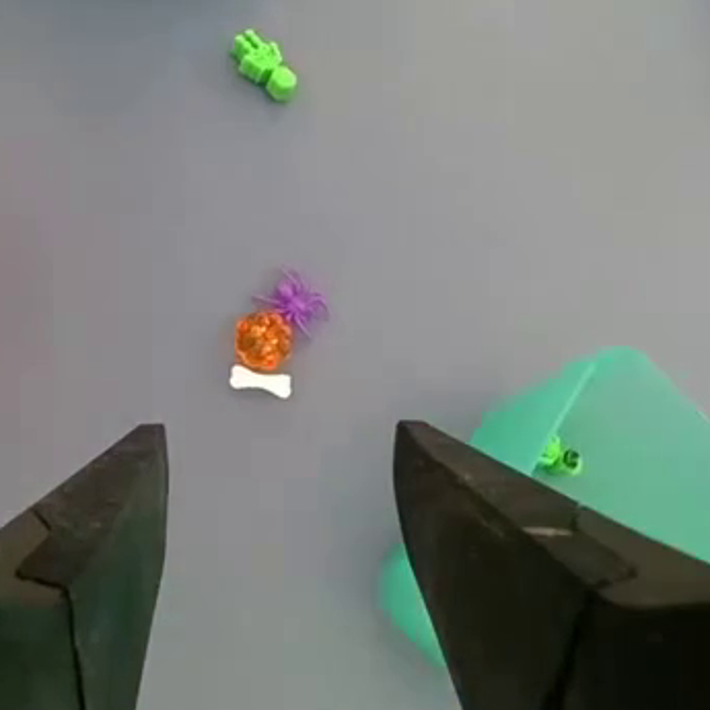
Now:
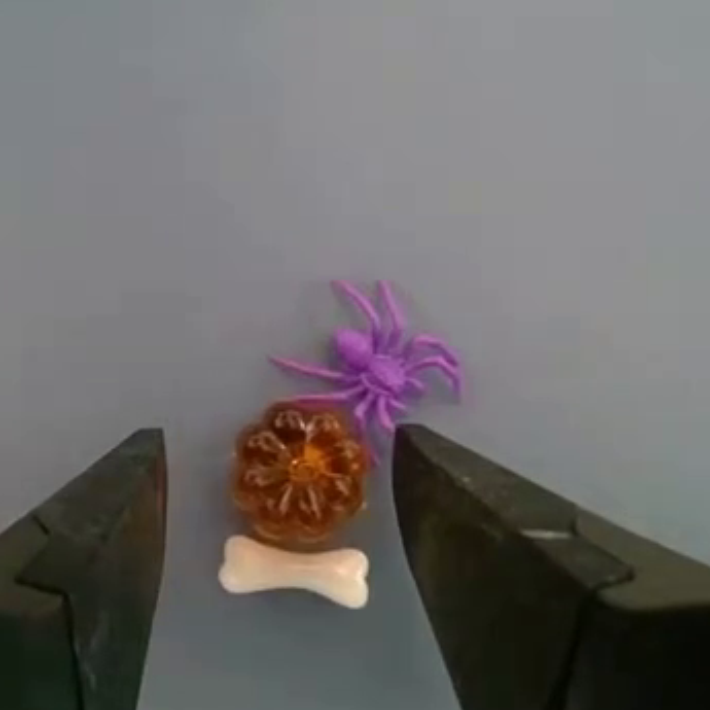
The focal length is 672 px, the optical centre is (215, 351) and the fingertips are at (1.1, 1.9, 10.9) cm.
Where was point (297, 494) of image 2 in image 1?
[264, 345]
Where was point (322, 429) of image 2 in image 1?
[273, 321]
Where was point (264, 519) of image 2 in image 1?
[248, 357]
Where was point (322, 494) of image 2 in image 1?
[272, 349]
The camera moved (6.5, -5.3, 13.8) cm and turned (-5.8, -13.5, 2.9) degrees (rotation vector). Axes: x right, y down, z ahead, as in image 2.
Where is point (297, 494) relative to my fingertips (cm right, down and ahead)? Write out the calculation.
In image 1: (264, 345)
Lens distortion: small
Without the rotation = (264, 345) rotated by (5.8, 13.5, -2.9) degrees = (428, 268)
Parallax in y = 268 − 494 = -226 px
Pixels from centre = 268 − 351 = -83 px
Depth = (focal length × move down − pixels from centre × move ahead) ÷ parallax = (672 × (-5.3) − (-83) × 13.8) ÷ (-226) = (-3561.6 − (-1145.4)) ÷ (-226) = -2416.2 ÷ (-226) = 10.7 cm
Right of the camera = (x − centre x) × depth ÷ focal length = (297 − 215) × 10.7 ÷ 672 = 1.3 cm
Down from the camera = (y − centre y) × depth ÷ focal length = (494 − 351) × 10.7 ÷ 672 = 2.3 cm
Offset = (right, down, depth) − fingertips = (1.3, 2.3, 10.7) − (1.1, 1.9, 10.9) = (0.2, 0.4, -0.2) cm
Between the fingers? yes
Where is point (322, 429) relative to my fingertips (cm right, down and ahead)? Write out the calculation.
In image 1: (273, 321)
Lens distortion: small
Without the rotation = (273, 321) rotated by (5.8, 13.5, -2.9) degrees = (437, 241)
Parallax in y = 241 − 429 = -188 px
Pixels from centre = 241 − 351 = -110 px
Depth = (focal length × move down − pixels from centre × move ahead) ÷ parallax = (672 × (-5.3) − (-110) × 13.8) ÷ (-188) = (-3561.6 − (-1518)) ÷ (-188) = -2043.6 ÷ (-188) = 10.9 cm
Right of the camera = (x − centre x) × depth ÷ focal length = (322 − 215) × 10.9 ÷ 672 = 1.7 cm
Down from the camera = (y − centre y) × depth ÷ focal length = (429 − 351) × 10.9 ÷ 672 = 1.3 cm
Offset = (right, down, depth) − fingertips = (1.7, 1.3, 10.9) − (1.1, 1.9, 10.9) = (0.6, -0.6, 0.0) cm
Between the fingers? yes
